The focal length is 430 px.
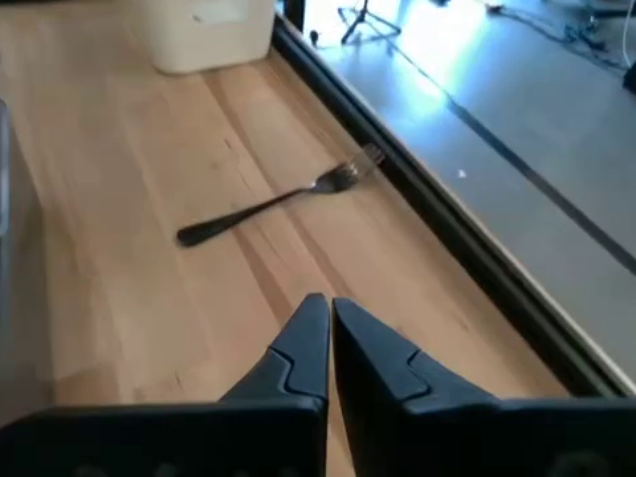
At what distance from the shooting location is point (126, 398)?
0.22 metres

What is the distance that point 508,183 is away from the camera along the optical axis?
5.714 ft

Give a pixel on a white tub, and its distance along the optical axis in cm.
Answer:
(213, 32), 40.1 cm

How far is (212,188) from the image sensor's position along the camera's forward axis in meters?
0.33

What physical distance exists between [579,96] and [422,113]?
92.2cm

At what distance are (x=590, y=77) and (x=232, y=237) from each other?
2739mm

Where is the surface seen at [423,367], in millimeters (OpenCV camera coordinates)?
(16, 20, 68)

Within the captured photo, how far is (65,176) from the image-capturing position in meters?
0.32

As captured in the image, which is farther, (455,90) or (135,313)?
(455,90)

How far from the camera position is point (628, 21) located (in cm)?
272.6

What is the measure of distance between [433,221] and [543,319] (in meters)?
0.10

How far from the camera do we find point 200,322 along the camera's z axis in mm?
258

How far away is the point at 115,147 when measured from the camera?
345 mm

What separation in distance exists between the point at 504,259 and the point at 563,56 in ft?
9.12

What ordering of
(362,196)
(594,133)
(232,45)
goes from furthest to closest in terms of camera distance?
(594,133), (232,45), (362,196)

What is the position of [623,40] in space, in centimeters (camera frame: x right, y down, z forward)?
(181.5, -118.1, 262.8)

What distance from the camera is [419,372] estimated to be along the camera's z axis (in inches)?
2.63

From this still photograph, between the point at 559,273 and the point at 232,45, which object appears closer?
the point at 232,45
